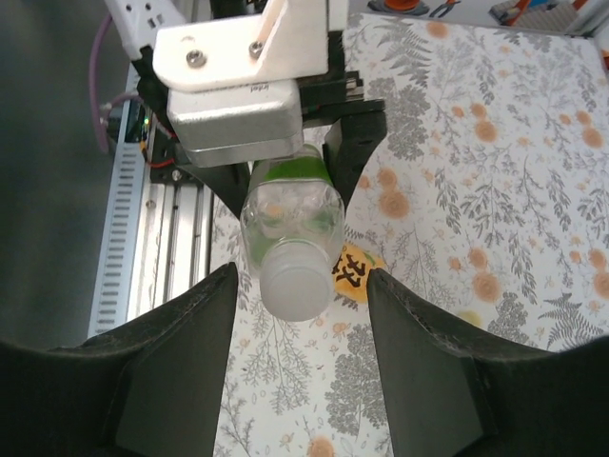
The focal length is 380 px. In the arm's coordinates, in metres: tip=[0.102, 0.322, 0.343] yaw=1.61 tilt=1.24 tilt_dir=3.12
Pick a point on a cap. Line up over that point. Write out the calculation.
Cap: at (296, 287)
Where the gripper would land: (301, 275)
Offset right in the picture ~ -0.001 m
Offset up in the picture ~ -0.005 m
Picture right, in the arm's axes = (cos(yaw), sin(yaw)) = (cos(1.61), sin(1.61)) = (-0.039, 0.999)
Picture up, in the arm's axes = (-sin(yaw), cos(yaw)) = (-0.999, -0.039)
Move = offset right * picture right + offset up * picture up = -0.001 * (-0.039, 0.999) + (-0.005) * (-0.999, -0.039) = (0.005, -0.001) m
Target = tip + move = (0.102, 0.322) + (0.005, -0.001) = (0.107, 0.321) m
Length of the move = sqrt(0.005**2 + (-0.001)**2) = 0.005 m
Already lined up (within 0.02 m)? 0.005 < 0.02, so yes
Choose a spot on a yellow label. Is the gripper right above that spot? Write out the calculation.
Yellow label: at (354, 271)
Where the gripper would land: (301, 275)
Offset right in the picture ~ 0.102 m
Offset up in the picture ~ 0.072 m
Picture right, in the arm's axes = (cos(yaw), sin(yaw)) = (cos(1.61), sin(1.61)) = (-0.039, 0.999)
Picture up, in the arm's axes = (-sin(yaw), cos(yaw)) = (-0.999, -0.039)
Move = offset right * picture right + offset up * picture up = 0.102 * (-0.039, 0.999) + 0.072 * (-0.999, -0.039) = (-0.076, 0.099) m
Target = tip + move = (0.102, 0.322) + (-0.076, 0.099) = (0.026, 0.421) m
Length of the move = sqrt((-0.076)**2 + 0.099**2) = 0.125 m
Lined up (within 0.02 m)? 0.125 >= 0.02, so no
